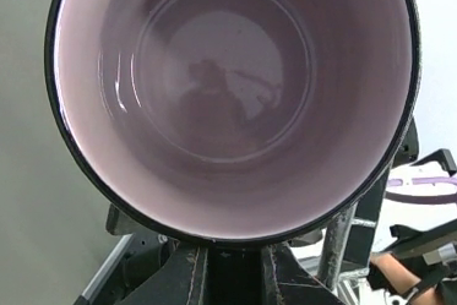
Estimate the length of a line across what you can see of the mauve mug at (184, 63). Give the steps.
Actual size: about 8.6 cm
Opposite edges: (45, 63), (418, 63)
Size in the image = 418 - 45 = 373 px
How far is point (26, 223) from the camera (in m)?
0.483
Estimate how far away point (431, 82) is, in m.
0.719
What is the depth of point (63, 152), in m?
0.569
